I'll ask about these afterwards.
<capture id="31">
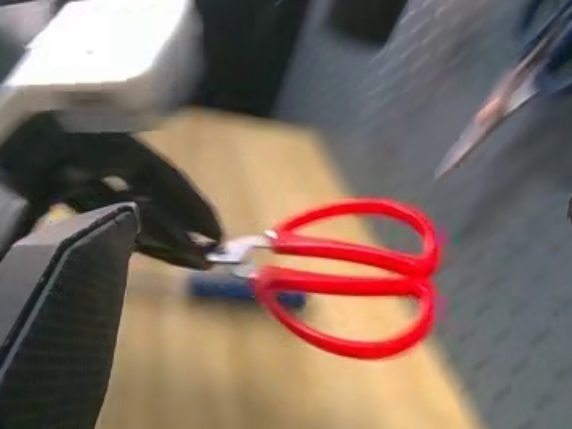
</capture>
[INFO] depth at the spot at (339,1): 45.4 cm
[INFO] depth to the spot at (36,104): 21.2 cm
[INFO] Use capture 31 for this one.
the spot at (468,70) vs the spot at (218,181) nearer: The spot at (468,70)
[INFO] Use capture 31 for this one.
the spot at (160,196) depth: 28.1 cm
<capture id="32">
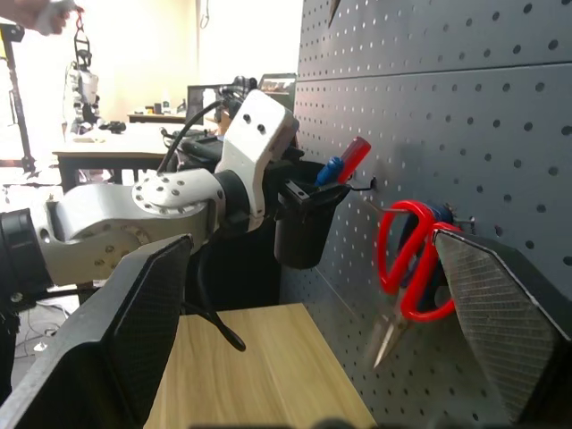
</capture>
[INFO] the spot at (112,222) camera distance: 21.4 cm
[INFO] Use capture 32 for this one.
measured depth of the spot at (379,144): 36.9 cm
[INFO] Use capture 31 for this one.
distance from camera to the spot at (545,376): 34.7 cm
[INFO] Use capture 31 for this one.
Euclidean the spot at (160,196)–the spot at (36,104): 8.0 cm
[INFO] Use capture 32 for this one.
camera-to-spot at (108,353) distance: 6.0 cm
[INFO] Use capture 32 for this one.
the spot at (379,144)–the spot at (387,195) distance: 5.6 cm
